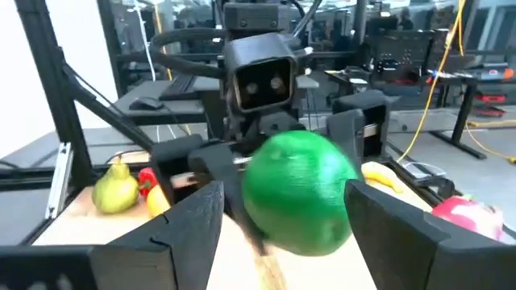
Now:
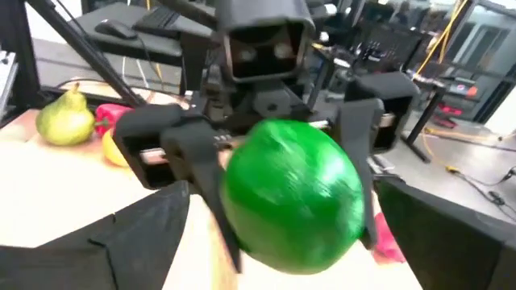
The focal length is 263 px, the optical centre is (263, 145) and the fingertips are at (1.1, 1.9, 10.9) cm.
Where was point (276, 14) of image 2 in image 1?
[267, 56]
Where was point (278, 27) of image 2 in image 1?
[270, 64]
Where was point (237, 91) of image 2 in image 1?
[245, 120]
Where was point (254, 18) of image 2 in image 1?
[252, 59]
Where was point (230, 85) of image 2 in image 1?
[239, 116]
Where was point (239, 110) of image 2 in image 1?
[248, 135]
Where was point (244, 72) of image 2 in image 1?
[249, 104]
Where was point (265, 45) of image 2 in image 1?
[263, 80]
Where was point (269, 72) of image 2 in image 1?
[269, 102]
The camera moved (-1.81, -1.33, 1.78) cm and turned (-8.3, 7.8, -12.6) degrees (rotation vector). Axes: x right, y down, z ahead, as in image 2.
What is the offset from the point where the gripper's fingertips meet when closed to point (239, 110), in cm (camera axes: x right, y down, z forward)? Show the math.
Same point in image 1: (248, 135)
Lens distortion: small
Without the rotation = (248, 135) rotated by (8.3, -7.8, 12.6) degrees = (218, 89)
Parallax in x = 218 − 239 = -21 px
Pixels from centre = 218 − 263 = -45 px
Depth = (focal length × move right − pixels from centre × move ahead) / parallax = (263 × (-1.81) − (-45) × 1.78) / (-21) = (-476.03 − (-80.1)) / (-21) = -395.93 / (-21) = 18.9 cm
Right of the camera = (x − centre x) × depth / focal length = (239 − 263) × 18.9 / 263 = -1.7 cm
Down from the camera = (y − centre y) × depth / focal length = (110 − 145) × 18.9 / 263 = -2.5 cm
From the fingertips = (right, down, depth) − fingertips = (-1.7, -2.5, 18.9) − (1.1, 1.9, 10.9) = (-2.8, -4.4, 8.0) cm
Between the fingers? no
